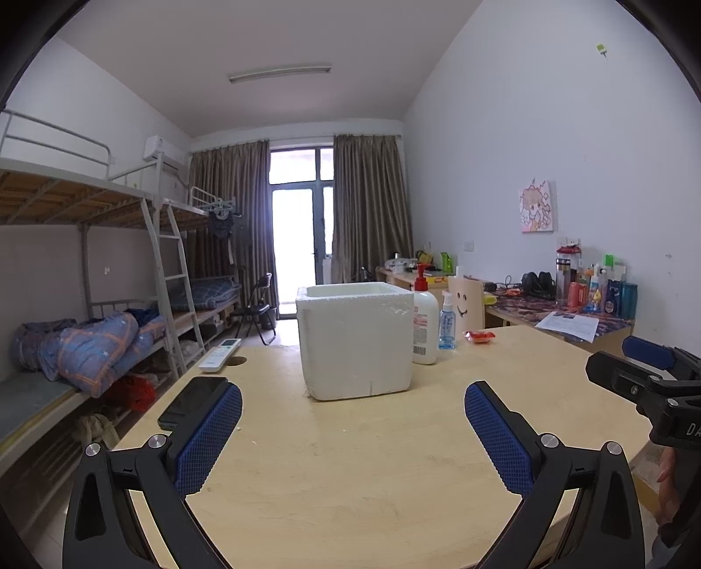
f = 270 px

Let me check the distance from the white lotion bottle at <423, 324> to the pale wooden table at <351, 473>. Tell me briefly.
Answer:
Straight line: 324 mm.
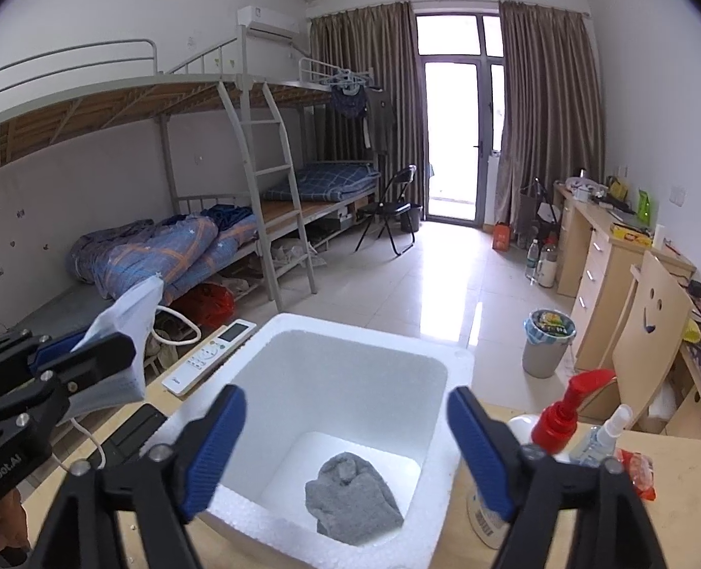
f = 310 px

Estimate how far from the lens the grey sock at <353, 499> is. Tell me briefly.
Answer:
Around 223 mm.
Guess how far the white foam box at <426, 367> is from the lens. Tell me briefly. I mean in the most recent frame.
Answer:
Roughly 217 mm from the viewpoint.
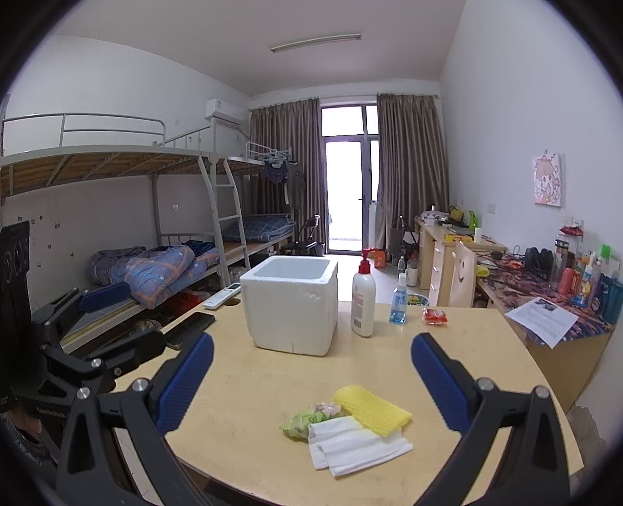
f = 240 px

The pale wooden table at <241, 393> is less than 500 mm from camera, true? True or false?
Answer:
true
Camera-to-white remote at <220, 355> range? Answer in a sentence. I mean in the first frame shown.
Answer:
It's about 538 mm away.
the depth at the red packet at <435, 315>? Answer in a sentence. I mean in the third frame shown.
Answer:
It's roughly 537 mm from the lens.
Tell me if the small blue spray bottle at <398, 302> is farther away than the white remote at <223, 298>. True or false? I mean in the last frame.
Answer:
false
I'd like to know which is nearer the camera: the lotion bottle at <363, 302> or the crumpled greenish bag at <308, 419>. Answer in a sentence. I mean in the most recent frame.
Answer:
The closer one is the crumpled greenish bag.
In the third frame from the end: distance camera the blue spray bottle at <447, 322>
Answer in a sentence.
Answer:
I'd say 591 mm.
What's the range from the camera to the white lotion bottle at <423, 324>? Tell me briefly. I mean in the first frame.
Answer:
Roughly 503 mm from the viewpoint.
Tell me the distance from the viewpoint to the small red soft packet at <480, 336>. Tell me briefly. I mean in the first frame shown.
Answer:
Roughly 607 mm.
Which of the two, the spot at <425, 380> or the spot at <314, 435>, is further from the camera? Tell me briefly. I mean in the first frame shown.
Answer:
The spot at <425, 380>, I'd say.
